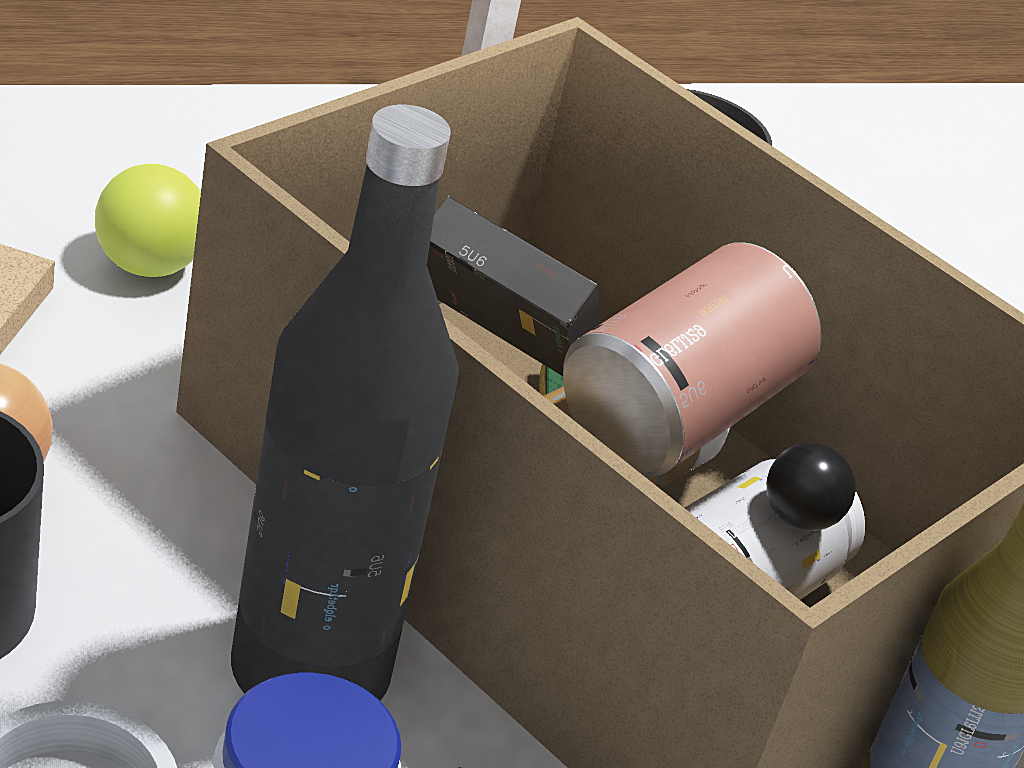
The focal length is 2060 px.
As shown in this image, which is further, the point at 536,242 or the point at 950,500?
the point at 536,242

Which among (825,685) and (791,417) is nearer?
(825,685)

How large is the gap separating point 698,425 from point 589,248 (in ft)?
0.904

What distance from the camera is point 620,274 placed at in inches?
46.33

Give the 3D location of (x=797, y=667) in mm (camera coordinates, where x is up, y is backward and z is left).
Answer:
(-112, -814, -113)

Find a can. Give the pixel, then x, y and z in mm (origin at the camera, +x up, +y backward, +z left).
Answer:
[692,357], at (12, -930, -82)

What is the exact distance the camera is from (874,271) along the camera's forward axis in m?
1.044

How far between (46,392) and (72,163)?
8.37 inches

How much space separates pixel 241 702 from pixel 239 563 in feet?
0.647

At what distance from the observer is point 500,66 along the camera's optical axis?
1.101 metres

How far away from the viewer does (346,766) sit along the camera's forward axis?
801 millimetres

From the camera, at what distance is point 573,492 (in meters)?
0.875

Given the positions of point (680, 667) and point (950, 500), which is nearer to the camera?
point (680, 667)

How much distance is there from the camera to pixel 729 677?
84.5 cm

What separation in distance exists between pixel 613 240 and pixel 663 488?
0.507 ft

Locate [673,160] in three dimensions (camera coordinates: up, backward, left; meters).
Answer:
(0.121, -1.116, -0.088)

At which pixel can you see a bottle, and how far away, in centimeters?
[353,435], 82.7 centimeters

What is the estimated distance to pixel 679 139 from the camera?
1.108m

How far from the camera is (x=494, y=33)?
7.254ft
